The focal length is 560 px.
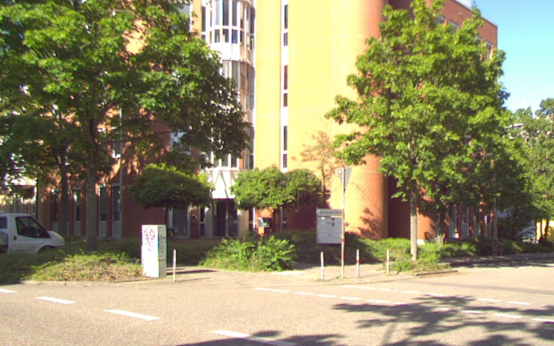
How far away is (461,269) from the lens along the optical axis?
20833mm

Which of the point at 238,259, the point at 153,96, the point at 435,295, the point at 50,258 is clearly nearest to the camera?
the point at 435,295

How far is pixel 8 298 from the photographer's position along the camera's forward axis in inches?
454

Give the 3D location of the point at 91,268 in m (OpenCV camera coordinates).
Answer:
(-5.20, 2.62, 16.00)

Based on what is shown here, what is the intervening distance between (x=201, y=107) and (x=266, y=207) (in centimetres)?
1211

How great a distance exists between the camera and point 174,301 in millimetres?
10781

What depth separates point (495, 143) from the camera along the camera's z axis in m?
27.4

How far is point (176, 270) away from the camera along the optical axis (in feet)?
58.5

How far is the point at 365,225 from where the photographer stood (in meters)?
29.2

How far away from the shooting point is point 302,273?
17.6m

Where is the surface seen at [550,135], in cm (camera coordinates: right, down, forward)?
(1909, -258, 3795)

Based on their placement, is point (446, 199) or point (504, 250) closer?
point (446, 199)

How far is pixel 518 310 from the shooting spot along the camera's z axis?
32.0 ft

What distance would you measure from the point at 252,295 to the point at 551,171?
33.4 meters

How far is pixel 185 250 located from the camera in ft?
70.6

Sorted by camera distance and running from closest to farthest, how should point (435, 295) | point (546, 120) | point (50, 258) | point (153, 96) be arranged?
point (435, 295), point (153, 96), point (50, 258), point (546, 120)

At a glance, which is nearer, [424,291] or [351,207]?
[424,291]

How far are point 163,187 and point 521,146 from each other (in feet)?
62.2

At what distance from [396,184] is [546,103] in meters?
13.2

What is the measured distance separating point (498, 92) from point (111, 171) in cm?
2098

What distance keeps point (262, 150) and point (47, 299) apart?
2292 cm

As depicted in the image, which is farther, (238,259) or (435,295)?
(238,259)

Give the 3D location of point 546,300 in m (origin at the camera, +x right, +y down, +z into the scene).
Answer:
(5.67, 2.60, 11.24)
